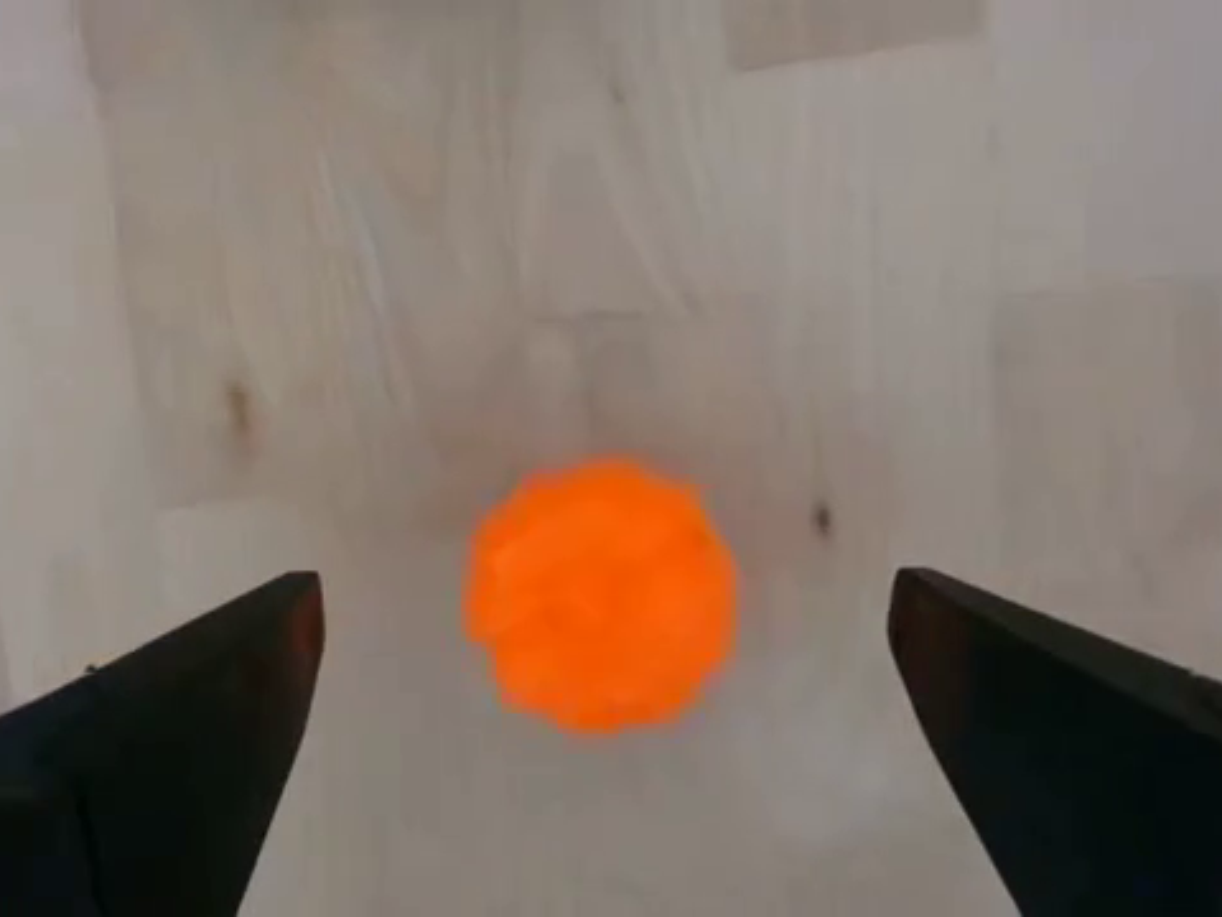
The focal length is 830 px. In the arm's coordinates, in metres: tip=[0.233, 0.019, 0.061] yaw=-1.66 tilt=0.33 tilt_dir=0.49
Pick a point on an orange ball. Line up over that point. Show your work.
Orange ball: at (602, 625)
Where the gripper would land: (632, 526)
Error right in the picture ≈ -0.006 m
Error up in the picture ≈ -0.021 m
Picture right, in the arm's axes = (cos(yaw), sin(yaw)) = (cos(-1.66), sin(-1.66)) = (-0.089, -0.996)
Picture up, in the arm's axes = (-sin(yaw), cos(yaw)) = (0.996, -0.089)
Move = error right × picture right + error up × picture up = -0.006 × (-0.089, -0.996) + (-0.021) × (0.996, -0.089) = (-0.020, 0.008) m
Target = tip + move = (0.233, 0.019) + (-0.020, 0.008) = (0.213, 0.027) m
Distance to move = √((-0.020)² + 0.008²) = 0.022 m
Lined up before the move (within 0.02 m)? 0.022 ≥ 0.02, so no
